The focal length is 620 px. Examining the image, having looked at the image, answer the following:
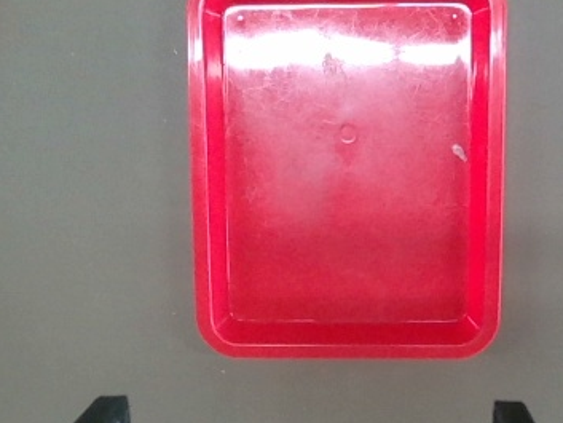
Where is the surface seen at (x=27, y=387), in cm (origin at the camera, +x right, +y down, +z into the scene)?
(-23.8, 16.6, 62.3)

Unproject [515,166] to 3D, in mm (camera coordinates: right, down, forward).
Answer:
(208, -40, 526)

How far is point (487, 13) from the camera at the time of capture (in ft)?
1.599

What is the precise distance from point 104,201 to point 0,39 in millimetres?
171

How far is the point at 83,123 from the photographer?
57.8 centimetres

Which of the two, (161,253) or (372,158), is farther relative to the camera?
(161,253)

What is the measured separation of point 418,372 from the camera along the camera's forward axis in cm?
56.6

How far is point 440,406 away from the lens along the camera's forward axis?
568mm

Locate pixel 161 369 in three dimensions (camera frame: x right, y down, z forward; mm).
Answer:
(-110, 148, 602)

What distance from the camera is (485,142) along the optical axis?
505 mm

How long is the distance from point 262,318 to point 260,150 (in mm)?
154

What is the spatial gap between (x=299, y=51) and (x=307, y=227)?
15.6cm

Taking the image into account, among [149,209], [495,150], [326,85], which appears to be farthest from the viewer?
[149,209]

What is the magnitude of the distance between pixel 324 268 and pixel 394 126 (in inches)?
5.62

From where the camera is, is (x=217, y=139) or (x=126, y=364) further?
(x=126, y=364)

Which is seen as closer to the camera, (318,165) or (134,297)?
(318,165)

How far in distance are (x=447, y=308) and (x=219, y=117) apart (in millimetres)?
267

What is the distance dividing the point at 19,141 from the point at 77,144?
0.174 ft

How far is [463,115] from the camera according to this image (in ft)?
1.721

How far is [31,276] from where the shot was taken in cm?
60.6

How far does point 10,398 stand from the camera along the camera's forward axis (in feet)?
2.059

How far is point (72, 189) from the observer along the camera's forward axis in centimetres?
58.8

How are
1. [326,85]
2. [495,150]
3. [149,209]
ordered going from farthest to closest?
[149,209] > [326,85] > [495,150]
